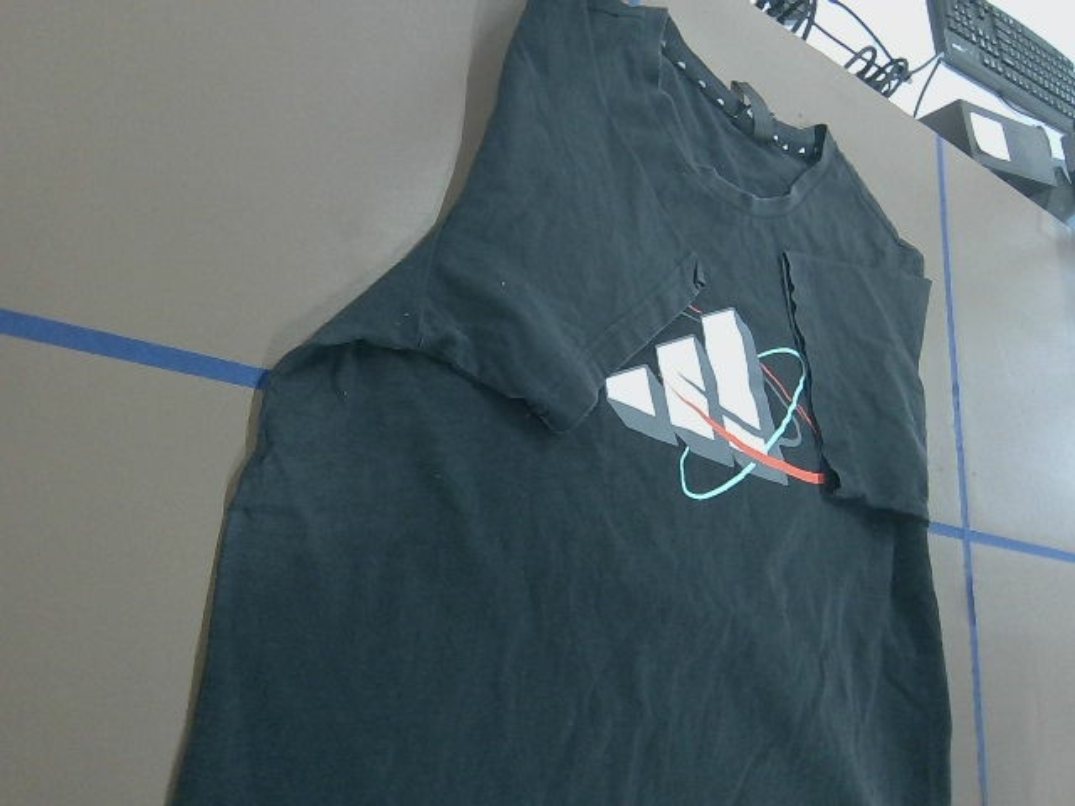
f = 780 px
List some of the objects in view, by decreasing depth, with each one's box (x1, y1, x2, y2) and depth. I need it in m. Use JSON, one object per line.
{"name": "black keyboard", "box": [927, 0, 1075, 133], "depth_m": 1.086}
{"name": "black coiled cable", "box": [843, 45, 910, 97], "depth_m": 0.826}
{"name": "dark gray shirt", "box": [175, 0, 949, 806], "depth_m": 0.457}

